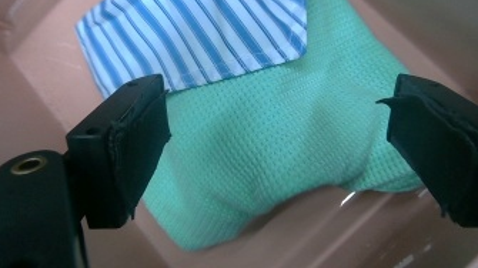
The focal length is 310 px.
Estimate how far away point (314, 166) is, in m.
0.11
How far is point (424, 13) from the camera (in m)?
0.14
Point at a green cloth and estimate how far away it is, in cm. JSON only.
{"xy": [278, 129], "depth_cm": 11.9}
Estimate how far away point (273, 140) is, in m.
0.12
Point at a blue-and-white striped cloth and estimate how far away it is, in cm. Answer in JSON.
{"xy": [199, 20], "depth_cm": 13.8}
